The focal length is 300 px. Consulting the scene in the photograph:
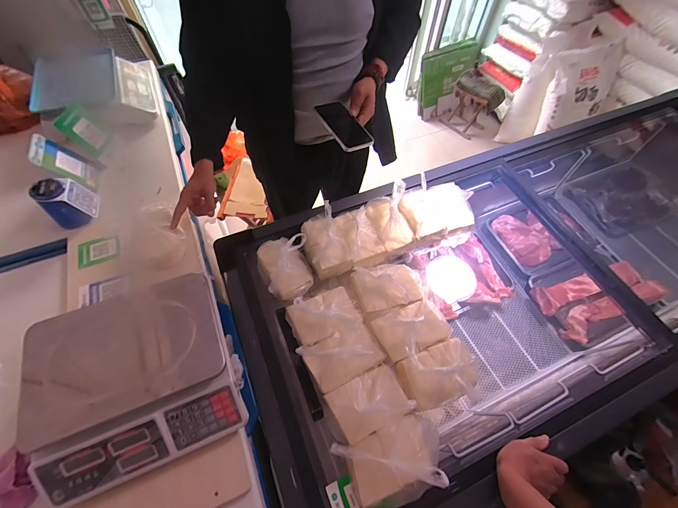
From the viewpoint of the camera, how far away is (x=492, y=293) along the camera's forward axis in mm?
1114

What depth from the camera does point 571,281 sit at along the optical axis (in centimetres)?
129.2

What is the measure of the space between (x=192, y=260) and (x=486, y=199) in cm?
116.5

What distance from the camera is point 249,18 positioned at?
2.072ft

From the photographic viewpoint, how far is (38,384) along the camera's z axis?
0.509 m

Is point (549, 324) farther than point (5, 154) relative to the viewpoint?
Yes

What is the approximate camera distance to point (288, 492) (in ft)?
1.968

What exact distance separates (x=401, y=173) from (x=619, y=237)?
4.544 ft

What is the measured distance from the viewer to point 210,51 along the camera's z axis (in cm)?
69.5

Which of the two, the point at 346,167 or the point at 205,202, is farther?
the point at 346,167

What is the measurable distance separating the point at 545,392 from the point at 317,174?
1.017 metres

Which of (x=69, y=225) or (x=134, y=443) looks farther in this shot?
(x=69, y=225)

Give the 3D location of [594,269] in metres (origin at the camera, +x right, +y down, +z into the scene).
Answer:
(0.749, 0.045, 0.887)

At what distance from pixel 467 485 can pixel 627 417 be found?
2.008 ft

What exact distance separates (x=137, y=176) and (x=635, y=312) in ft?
4.856

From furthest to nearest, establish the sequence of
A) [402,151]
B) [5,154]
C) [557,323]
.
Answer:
[402,151]
[557,323]
[5,154]

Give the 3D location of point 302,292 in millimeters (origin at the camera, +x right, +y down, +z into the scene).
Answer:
(-99, 105, 816)

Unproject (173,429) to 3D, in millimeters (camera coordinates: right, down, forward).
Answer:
(-294, 313, 538)

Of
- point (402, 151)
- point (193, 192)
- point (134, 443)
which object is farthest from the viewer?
point (402, 151)

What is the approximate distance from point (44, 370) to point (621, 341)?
152.9cm

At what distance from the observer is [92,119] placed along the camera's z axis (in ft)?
3.111

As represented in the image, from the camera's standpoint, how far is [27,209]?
2.776 feet

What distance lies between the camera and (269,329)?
0.781 meters
